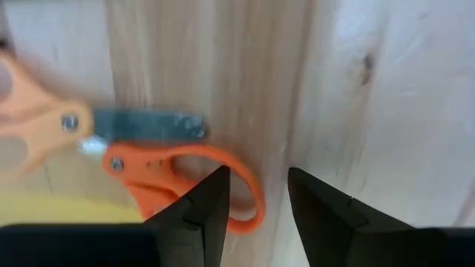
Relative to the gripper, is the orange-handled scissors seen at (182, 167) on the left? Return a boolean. True
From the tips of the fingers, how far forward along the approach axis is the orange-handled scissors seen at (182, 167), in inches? Approximately 0.2 inches.
